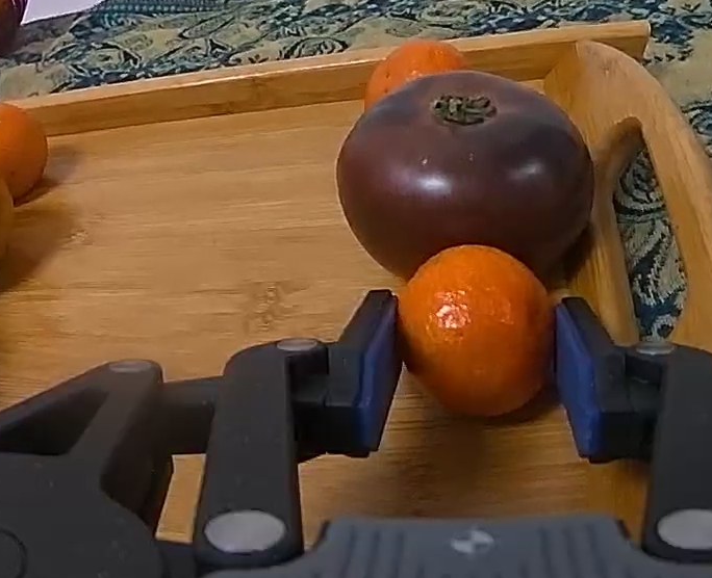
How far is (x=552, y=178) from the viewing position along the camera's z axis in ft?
0.572

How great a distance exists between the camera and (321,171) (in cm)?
26.3

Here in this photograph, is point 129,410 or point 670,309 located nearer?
point 129,410

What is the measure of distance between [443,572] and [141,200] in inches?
9.33

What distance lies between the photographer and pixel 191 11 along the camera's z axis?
507mm

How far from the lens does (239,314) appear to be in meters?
0.215

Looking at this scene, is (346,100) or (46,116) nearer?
(346,100)

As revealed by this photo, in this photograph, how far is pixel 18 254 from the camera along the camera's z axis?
263 millimetres

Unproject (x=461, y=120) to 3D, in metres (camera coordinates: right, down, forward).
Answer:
(0.025, -0.041, 0.182)

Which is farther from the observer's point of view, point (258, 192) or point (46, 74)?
point (46, 74)

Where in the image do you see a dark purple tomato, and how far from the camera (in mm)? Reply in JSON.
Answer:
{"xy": [469, 187], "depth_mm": 176}

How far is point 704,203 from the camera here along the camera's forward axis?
0.510ft

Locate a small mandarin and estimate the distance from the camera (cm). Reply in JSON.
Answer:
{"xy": [478, 327], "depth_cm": 13.2}

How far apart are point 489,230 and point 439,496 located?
0.203 ft

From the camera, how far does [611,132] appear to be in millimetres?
210

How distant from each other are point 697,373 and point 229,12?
45.7cm

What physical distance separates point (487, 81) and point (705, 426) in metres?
0.136

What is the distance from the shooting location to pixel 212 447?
79 millimetres

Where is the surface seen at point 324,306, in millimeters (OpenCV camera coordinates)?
(-9, 5, 210)
